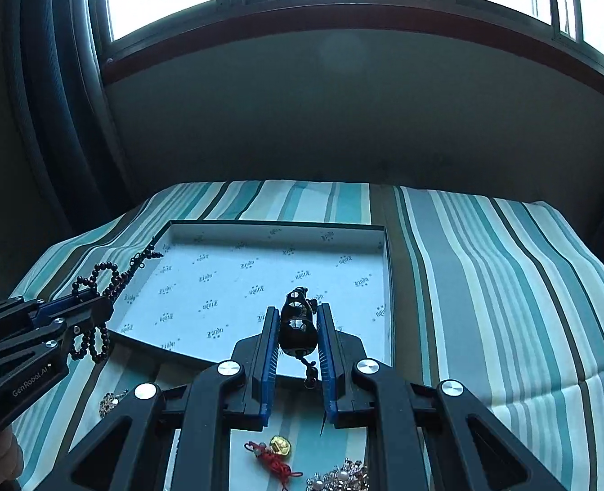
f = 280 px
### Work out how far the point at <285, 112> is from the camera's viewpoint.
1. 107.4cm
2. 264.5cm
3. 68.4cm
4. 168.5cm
3. 68.4cm

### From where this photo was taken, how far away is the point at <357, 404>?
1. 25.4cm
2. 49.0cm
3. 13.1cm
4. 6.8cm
4. 6.8cm

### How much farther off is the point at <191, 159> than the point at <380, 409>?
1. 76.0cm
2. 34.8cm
1. 76.0cm

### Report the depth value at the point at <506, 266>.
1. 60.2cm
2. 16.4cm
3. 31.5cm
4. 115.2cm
3. 31.5cm

